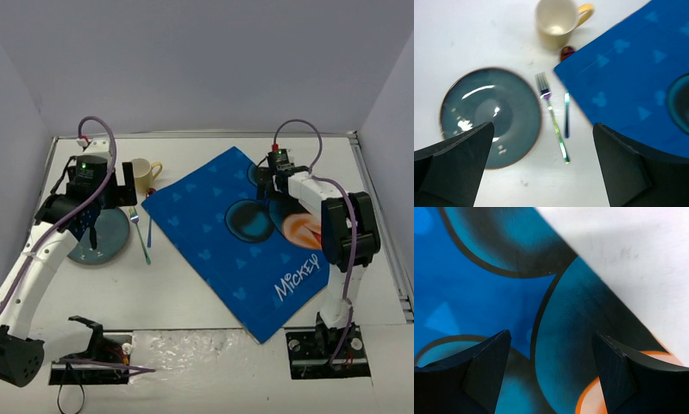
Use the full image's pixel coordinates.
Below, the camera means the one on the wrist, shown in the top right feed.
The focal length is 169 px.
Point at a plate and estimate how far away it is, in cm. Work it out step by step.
Pixel: (491, 116)
Endpoints: (451, 86), (533, 144)
Apparent size = √((533 - 451)² + (144 - 86)²) = 100 px
Actual size ≈ 21.2 cm
Depth = focal length × actual size / apparent size = 169 × 21.2 / 100 = 35.8 cm
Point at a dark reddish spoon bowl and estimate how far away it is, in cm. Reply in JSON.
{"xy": [566, 52], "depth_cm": 37.3}
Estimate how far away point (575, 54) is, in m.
0.390
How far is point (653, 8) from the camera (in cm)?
40.6
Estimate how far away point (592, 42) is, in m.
0.394
